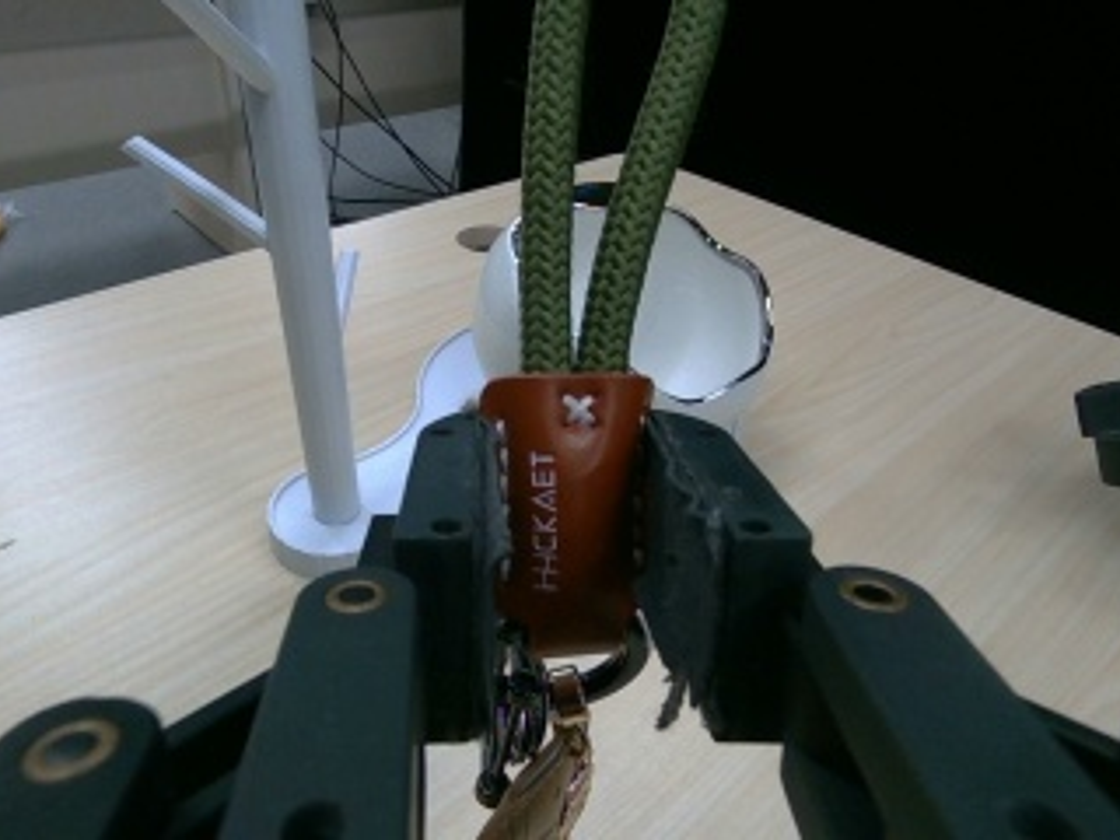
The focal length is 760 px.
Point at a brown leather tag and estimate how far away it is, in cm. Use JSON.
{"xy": [565, 414], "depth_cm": 9.4}
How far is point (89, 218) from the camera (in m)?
2.002
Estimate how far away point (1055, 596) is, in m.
0.322
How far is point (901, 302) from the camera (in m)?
0.527
